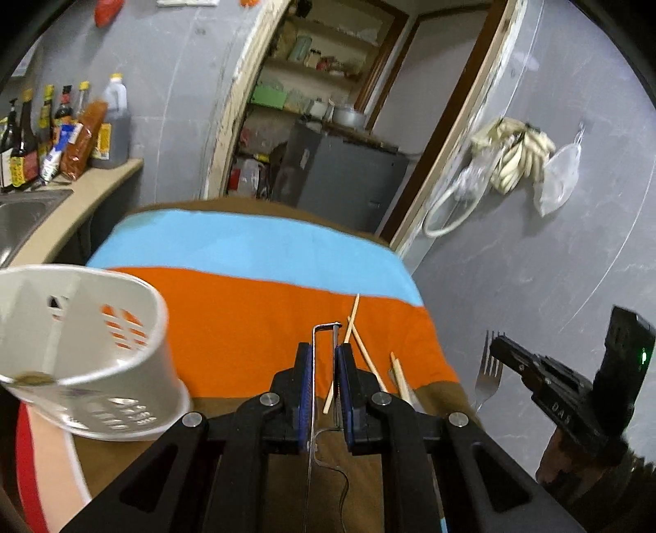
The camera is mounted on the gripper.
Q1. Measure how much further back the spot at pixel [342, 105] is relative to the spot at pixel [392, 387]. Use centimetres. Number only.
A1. 133.9

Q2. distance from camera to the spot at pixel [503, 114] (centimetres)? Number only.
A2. 58.7

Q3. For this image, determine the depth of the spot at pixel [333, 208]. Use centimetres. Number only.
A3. 118.8

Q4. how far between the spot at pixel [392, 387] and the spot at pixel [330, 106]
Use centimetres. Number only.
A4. 190.1

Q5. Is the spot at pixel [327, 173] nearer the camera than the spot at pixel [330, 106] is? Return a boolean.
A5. True

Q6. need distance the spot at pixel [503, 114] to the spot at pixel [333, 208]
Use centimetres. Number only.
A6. 89.8

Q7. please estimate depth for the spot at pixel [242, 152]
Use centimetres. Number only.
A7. 151.6

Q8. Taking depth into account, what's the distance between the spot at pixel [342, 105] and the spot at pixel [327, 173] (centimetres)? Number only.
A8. 109.2

